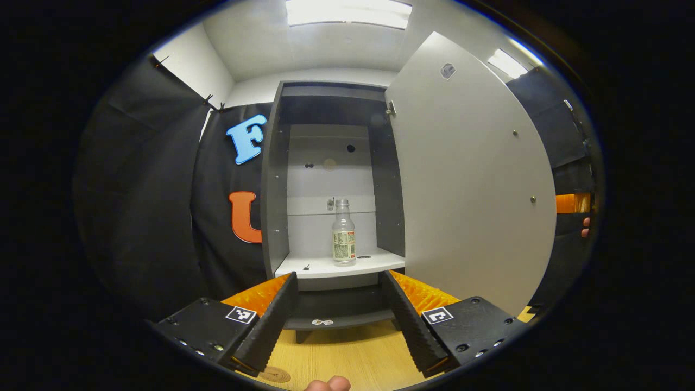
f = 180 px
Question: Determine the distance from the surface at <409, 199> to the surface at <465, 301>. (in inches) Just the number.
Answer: 14.3

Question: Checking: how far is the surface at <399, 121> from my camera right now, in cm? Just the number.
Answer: 42.4

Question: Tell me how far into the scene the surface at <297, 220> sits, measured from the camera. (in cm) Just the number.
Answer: 62.3

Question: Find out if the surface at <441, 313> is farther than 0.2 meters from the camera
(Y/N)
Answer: N

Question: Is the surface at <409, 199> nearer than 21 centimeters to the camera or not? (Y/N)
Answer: N

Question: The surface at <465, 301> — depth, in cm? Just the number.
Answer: 6.8

